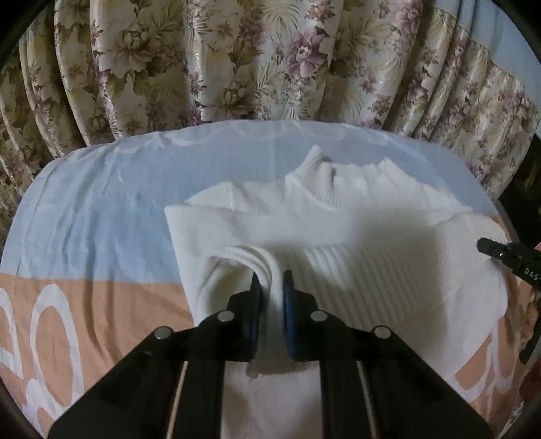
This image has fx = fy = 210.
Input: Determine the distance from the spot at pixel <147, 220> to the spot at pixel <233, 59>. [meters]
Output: ~0.42 meters
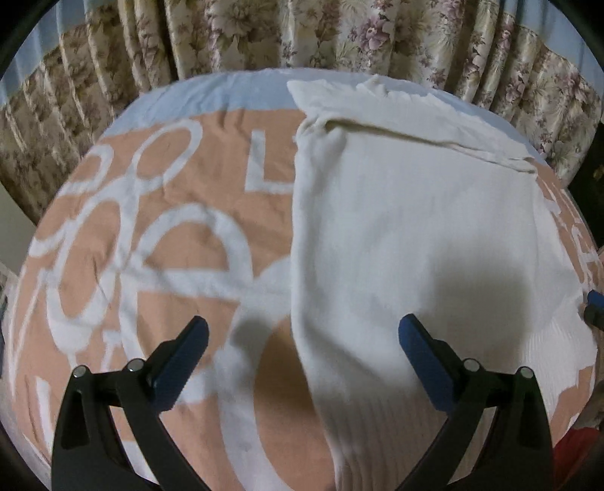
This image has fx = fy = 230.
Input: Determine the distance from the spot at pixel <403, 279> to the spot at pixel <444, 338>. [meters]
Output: ~0.05 meters
